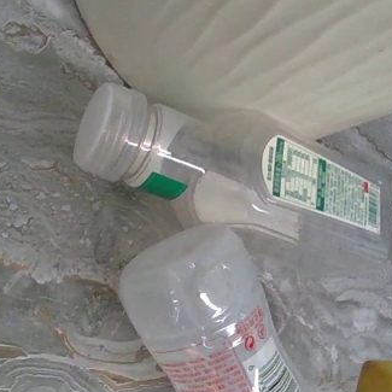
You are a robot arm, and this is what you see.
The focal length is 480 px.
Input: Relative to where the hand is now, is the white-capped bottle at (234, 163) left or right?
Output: right
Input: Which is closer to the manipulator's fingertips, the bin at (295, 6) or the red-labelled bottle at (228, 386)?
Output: the red-labelled bottle
